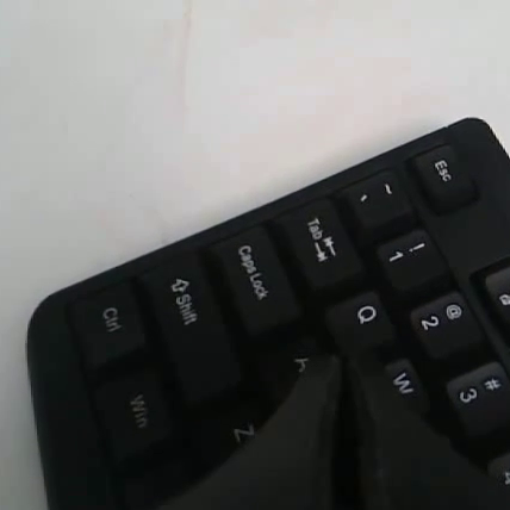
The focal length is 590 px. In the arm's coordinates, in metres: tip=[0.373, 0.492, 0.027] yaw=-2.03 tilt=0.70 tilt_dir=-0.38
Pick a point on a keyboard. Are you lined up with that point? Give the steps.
Keyboard: pixel (252, 274)
Spot straight below the gripper: (345, 437)
Gap right in the image ≈ -0.024 m
Gap up in the image ≈ 0.038 m
Image right, in the arm's axes = (cos(yaw), sin(yaw)) = (cos(-2.03), sin(-2.03)) = (-0.443, -0.896)
Image up, in the arm's axes = (-sin(yaw), cos(yaw)) = (0.896, -0.443)
Move = gap right * image right + gap up * image up = -0.024 * (-0.443, -0.896) + 0.038 * (0.896, -0.443) = (0.045, 0.005) m
New position = tip + move = (0.373, 0.492) + (0.045, 0.005) = (0.418, 0.497) m
Distance to move = sqrt(0.045^2 + 0.005^2) = 0.045 m
Lined up (within 0.02 m)? 0.045 >= 0.02, so no
